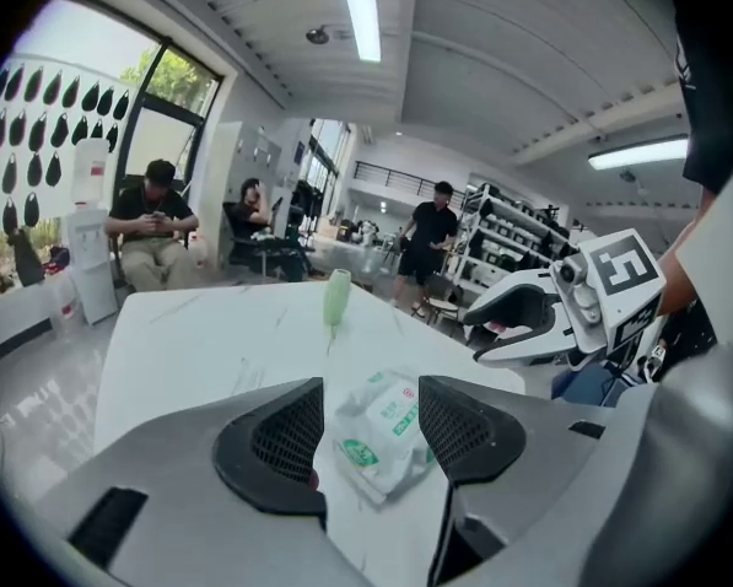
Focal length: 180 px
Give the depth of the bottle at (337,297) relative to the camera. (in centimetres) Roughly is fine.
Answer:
40 cm
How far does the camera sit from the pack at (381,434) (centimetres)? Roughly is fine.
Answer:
18 cm
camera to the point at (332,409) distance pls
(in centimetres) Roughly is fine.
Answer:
23 cm
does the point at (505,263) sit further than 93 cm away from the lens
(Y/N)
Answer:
Y
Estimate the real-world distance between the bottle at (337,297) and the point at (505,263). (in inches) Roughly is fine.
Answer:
114 in
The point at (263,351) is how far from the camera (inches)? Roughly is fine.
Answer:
11 in
